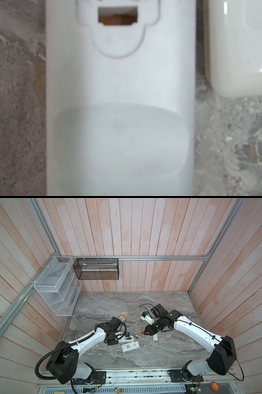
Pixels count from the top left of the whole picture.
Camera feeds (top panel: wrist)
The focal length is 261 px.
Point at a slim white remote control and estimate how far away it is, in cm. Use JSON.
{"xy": [116, 103], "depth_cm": 7.6}
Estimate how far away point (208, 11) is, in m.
0.096
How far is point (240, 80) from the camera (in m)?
0.099
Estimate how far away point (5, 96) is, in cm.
13.8
